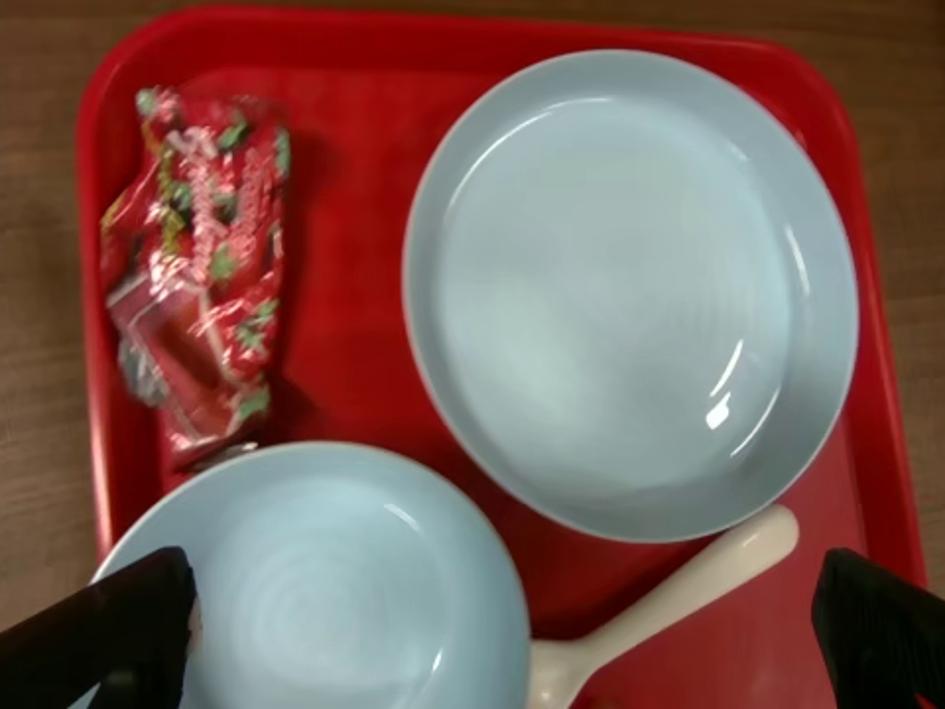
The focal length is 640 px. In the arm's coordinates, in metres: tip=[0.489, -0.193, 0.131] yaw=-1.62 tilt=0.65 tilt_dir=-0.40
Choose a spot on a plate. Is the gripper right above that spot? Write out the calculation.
Plate: pixel (630, 276)
Going straight down, the gripper lands at: (416, 513)
Gap right in the image ~ 0.085 m
Gap up in the image ~ 0.089 m
Image right, in the arm's axes = (cos(yaw), sin(yaw)) = (cos(-1.62), sin(-1.62)) = (-0.049, -0.999)
Image up, in the arm's axes = (-sin(yaw), cos(yaw)) = (0.999, -0.049)
Move = gap right * image right + gap up * image up = 0.085 * (-0.049, -0.999) + 0.089 * (0.999, -0.049) = (0.085, -0.089) m
New position = tip + move = (0.489, -0.193) + (0.085, -0.089) = (0.574, -0.282) m
Distance to move = sqrt(0.085**2 + (-0.089)**2) = 0.123 m
Lined up (within 0.02 m)? 0.123 >= 0.02, so no
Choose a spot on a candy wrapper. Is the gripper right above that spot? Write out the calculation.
Candy wrapper: pixel (191, 219)
Going straight down, the gripper lands at: (416, 513)
Gap right in the image ~ -0.074 m
Gap up in the image ~ 0.090 m
Image right, in the arm's axes = (cos(yaw), sin(yaw)) = (cos(-1.62), sin(-1.62)) = (-0.049, -0.999)
Image up, in the arm's axes = (-sin(yaw), cos(yaw)) = (0.999, -0.049)
Move = gap right * image right + gap up * image up = -0.074 * (-0.049, -0.999) + 0.090 * (0.999, -0.049) = (0.094, 0.070) m
New position = tip + move = (0.489, -0.193) + (0.094, 0.070) = (0.583, -0.123) m
Distance to move = sqrt(0.094**2 + 0.070**2) = 0.117 m
Lined up (within 0.02 m)? 0.117 >= 0.02, so no
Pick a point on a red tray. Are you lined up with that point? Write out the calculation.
Red tray: pixel (377, 77)
Going straight down, the gripper lands at: (416, 513)
Gap right in the image ~ -0.018 m
Gap up in the image ~ 0.156 m
Image right, in the arm's axes = (cos(yaw), sin(yaw)) = (cos(-1.62), sin(-1.62)) = (-0.049, -0.999)
Image up, in the arm's axes = (-sin(yaw), cos(yaw)) = (0.999, -0.049)
Move = gap right * image right + gap up * image up = -0.018 * (-0.049, -0.999) + 0.156 * (0.999, -0.049) = (0.157, 0.010) m
New position = tip + move = (0.489, -0.193) + (0.157, 0.010) = (0.646, -0.183) m
Distance to move = sqrt(0.157**2 + 0.010**2) = 0.157 m
Lined up (within 0.02 m)? 0.157 >= 0.02, so no
